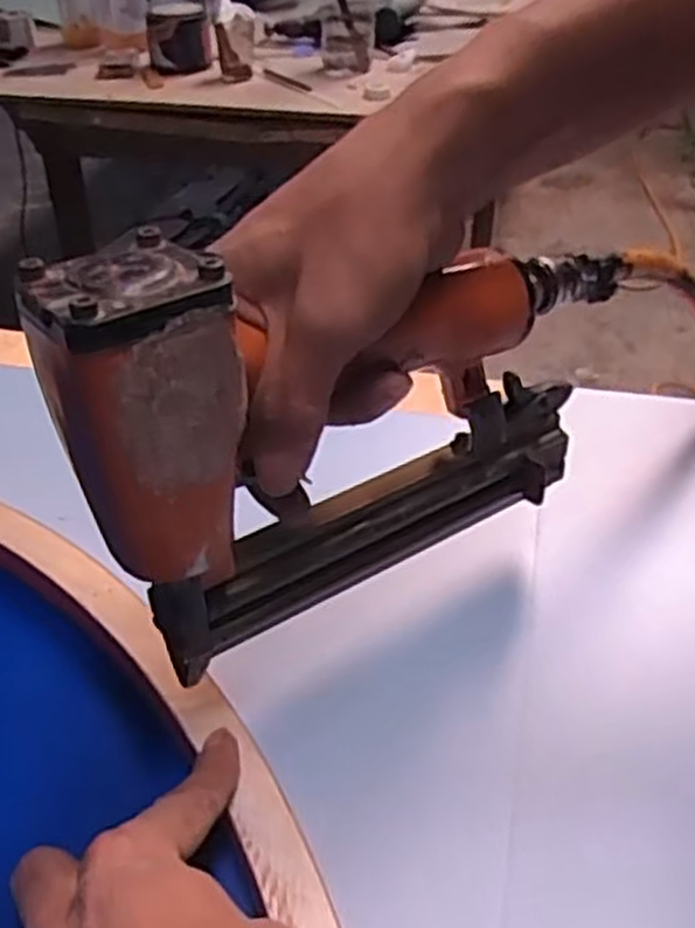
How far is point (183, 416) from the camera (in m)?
0.326
